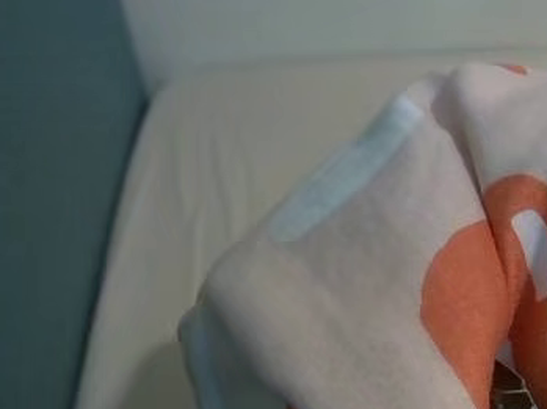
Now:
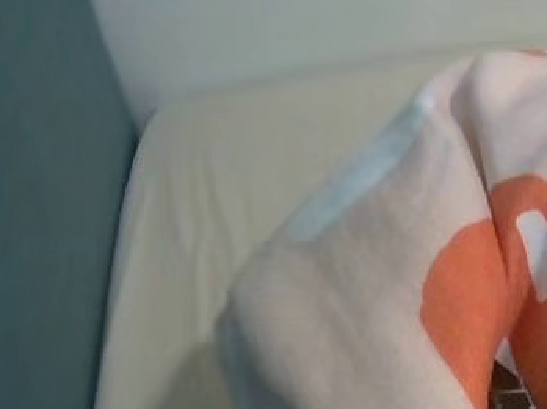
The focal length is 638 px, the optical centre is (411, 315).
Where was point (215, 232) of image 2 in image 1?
[214, 199]
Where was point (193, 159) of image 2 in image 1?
[199, 130]
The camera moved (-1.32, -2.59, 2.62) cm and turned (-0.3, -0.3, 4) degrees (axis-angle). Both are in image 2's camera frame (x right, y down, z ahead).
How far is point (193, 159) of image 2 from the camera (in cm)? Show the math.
In image 1: (199, 130)
Lens distortion: small
Without the rotation = (199, 130) rotated by (0.3, 0.3, -4) degrees = (190, 142)
Parallax in y = 142 − 159 = -17 px
Pixels from centre = 142 − 315 = -173 px
Depth = (focal length × move down − pixels from centre × move ahead) ÷ parallax = (638 × (-2.59) − (-173) × 2.62) ÷ (-17) = (-1652.42 − (-453.26)) ÷ (-17) = -1199.16 ÷ (-17) = 70.5 cm
